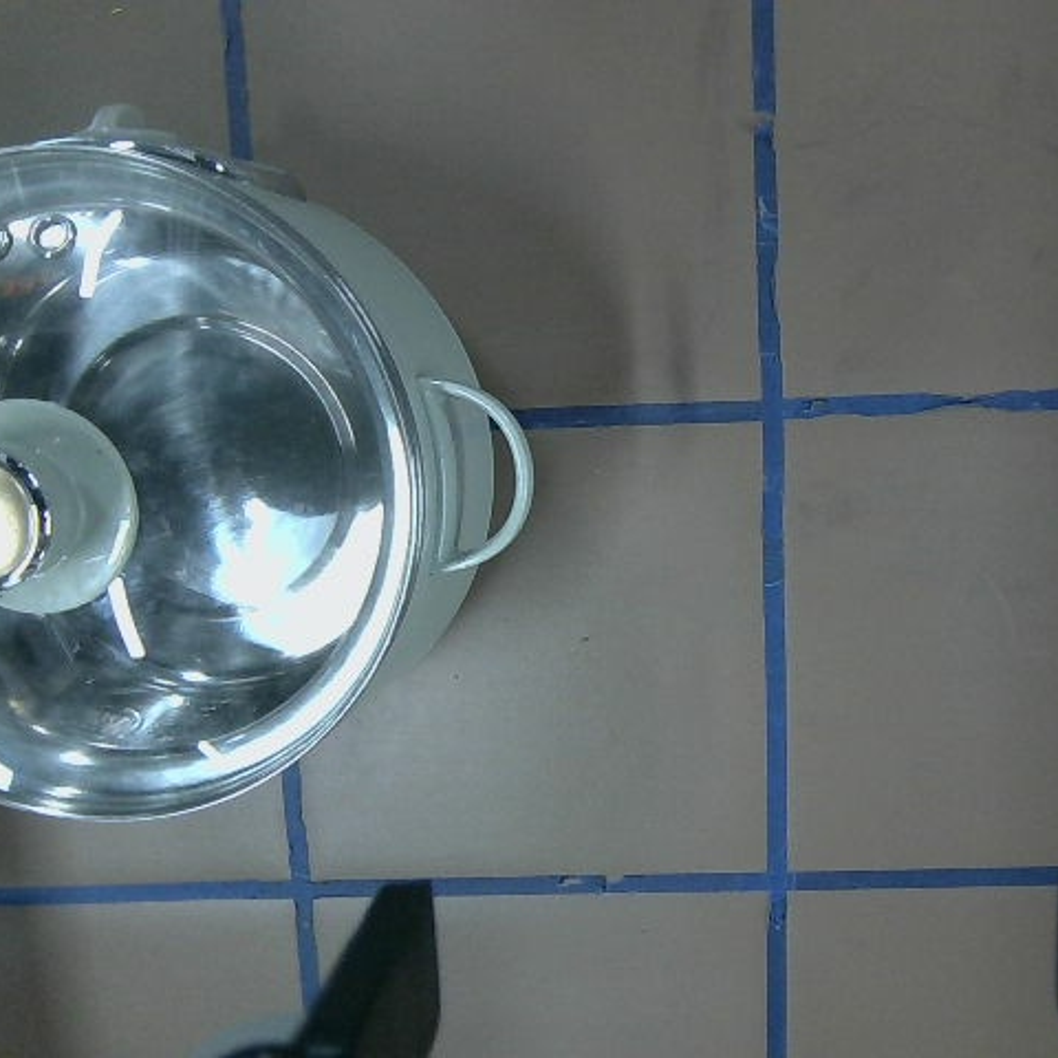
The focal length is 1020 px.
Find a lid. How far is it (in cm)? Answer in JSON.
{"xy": [133, 296], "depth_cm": 41.1}
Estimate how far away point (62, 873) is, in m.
0.526
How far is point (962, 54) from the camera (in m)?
0.458
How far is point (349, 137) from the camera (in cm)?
47.1
